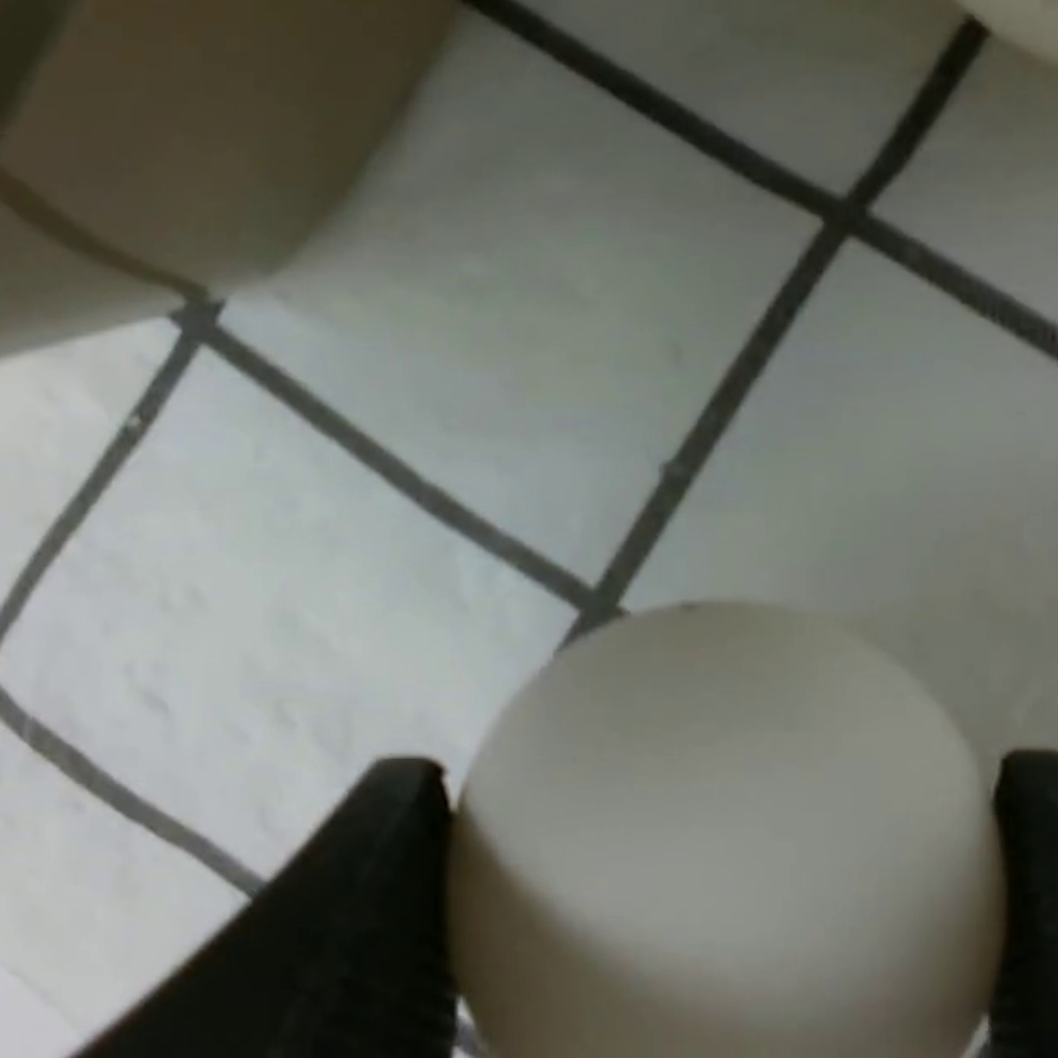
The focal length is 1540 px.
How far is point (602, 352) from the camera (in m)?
0.138
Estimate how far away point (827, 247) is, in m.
0.133
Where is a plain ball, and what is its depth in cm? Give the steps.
Position in the image: (728, 873)
Edge pixels: (455, 830), (995, 830)
Size in the image = 995 - 455 = 540 px
Actual size ~ 3.5 cm
Depth = focal length * actual size / size in the image = 1540 * 3.5 / 540 = 10.0 cm
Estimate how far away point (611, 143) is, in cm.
13.7
